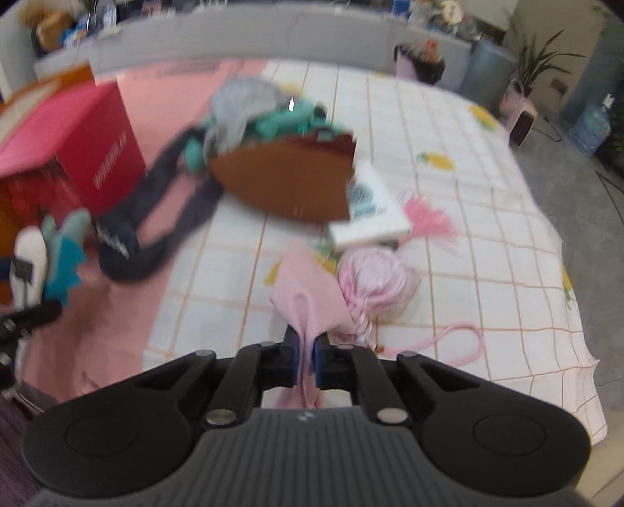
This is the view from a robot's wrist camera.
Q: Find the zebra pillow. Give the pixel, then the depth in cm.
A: I don't see any zebra pillow in this image.
